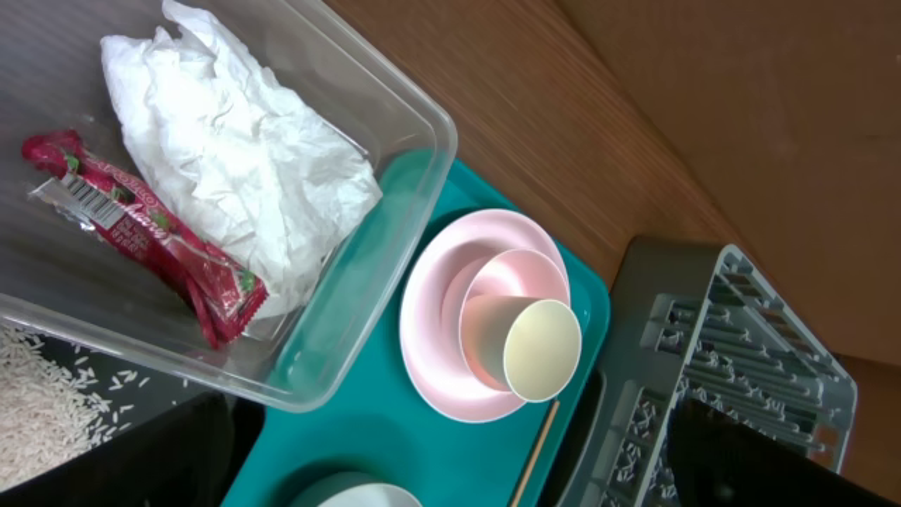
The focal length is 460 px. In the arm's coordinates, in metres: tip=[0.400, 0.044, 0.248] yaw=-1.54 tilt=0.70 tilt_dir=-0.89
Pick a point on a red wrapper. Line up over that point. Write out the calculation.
Red wrapper: pixel (223, 290)
Spot straight below the gripper: (252, 292)
Error right in the picture ~ -0.017 m
Error up in the picture ~ 0.003 m
Picture right, in the arm's axes = (cos(yaw), sin(yaw)) = (cos(-1.54), sin(-1.54)) = (0.031, -1.000)
Picture up, in the arm's axes = (-sin(yaw), cos(yaw)) = (1.000, 0.031)
Move = error right * picture right + error up * picture up = -0.017 * (0.031, -1.000) + 0.003 * (1.000, 0.031) = (0.002, 0.017) m
Goal = tip + move = (0.400, 0.044) + (0.002, 0.017) = (0.402, 0.061) m
Length of the move = sqrt(0.002**2 + 0.017**2) = 0.017 m
Lined up to begin with (within 0.02 m)? 0.017 < 0.02, so yes
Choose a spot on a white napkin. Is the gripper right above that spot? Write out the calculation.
White napkin: pixel (248, 166)
Spot straight below the gripper: (252, 292)
Error right in the picture ~ -0.002 m
Error up in the picture ~ 0.074 m
Picture right, in the arm's axes = (cos(yaw), sin(yaw)) = (cos(-1.54), sin(-1.54)) = (0.031, -1.000)
Picture up, in the arm's axes = (-sin(yaw), cos(yaw)) = (1.000, 0.031)
Move = error right * picture right + error up * picture up = -0.002 * (0.031, -1.000) + 0.074 * (1.000, 0.031) = (0.074, 0.004) m
Goal = tip + move = (0.400, 0.044) + (0.074, 0.004) = (0.474, 0.048) m
Length of the move = sqrt(0.074**2 + 0.004**2) = 0.074 m
Lined up (within 0.02 m)? 0.074 >= 0.02, so no
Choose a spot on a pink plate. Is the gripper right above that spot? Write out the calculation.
Pink plate: pixel (493, 231)
Spot straight below the gripper: (252, 292)
Error right in the picture ~ 0.205 m
Error up in the picture ~ 0.038 m
Picture right, in the arm's axes = (cos(yaw), sin(yaw)) = (cos(-1.54), sin(-1.54)) = (0.031, -1.000)
Picture up, in the arm's axes = (-sin(yaw), cos(yaw)) = (1.000, 0.031)
Move = error right * picture right + error up * picture up = 0.205 * (0.031, -1.000) + 0.038 * (1.000, 0.031) = (0.044, -0.204) m
Goal = tip + move = (0.400, 0.044) + (0.044, -0.204) = (0.444, -0.160) m
Length of the move = sqrt(0.044**2 + (-0.204)**2) = 0.209 m
Lined up (within 0.02 m)? 0.209 >= 0.02, so no
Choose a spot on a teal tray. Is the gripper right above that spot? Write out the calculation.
Teal tray: pixel (376, 434)
Spot straight below the gripper: (252, 292)
Error right in the picture ~ 0.099 m
Error up in the picture ~ -0.127 m
Picture right, in the arm's axes = (cos(yaw), sin(yaw)) = (cos(-1.54), sin(-1.54)) = (0.031, -1.000)
Picture up, in the arm's axes = (-sin(yaw), cos(yaw)) = (1.000, 0.031)
Move = error right * picture right + error up * picture up = 0.099 * (0.031, -1.000) + (-0.127) * (1.000, 0.031) = (-0.124, -0.103) m
Goal = tip + move = (0.400, 0.044) + (-0.124, -0.103) = (0.276, -0.059) m
Length of the move = sqrt((-0.124)**2 + (-0.103)**2) = 0.161 m
Lined up (within 0.02 m)? 0.161 >= 0.02, so no
